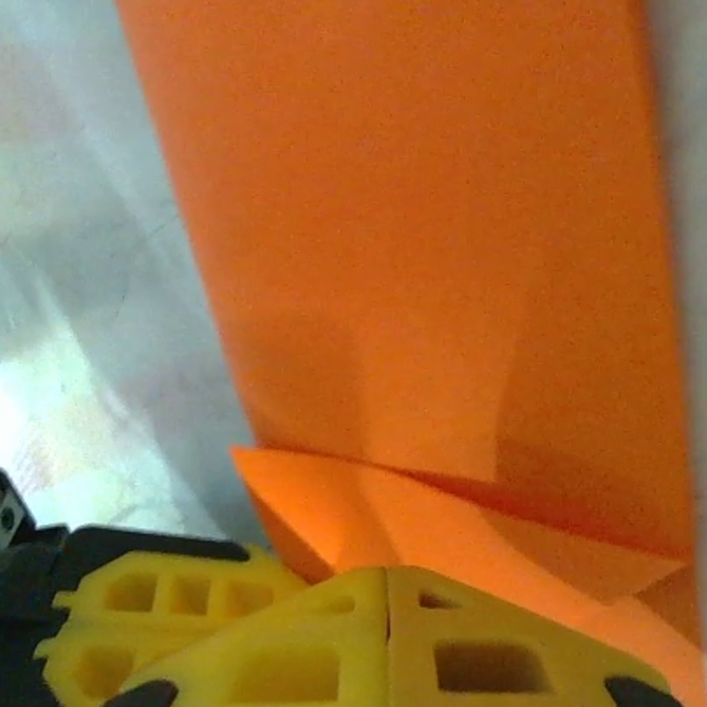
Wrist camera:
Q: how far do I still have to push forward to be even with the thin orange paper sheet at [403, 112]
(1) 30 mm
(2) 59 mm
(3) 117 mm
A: 1
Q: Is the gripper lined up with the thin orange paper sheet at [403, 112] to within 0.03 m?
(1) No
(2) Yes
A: 1
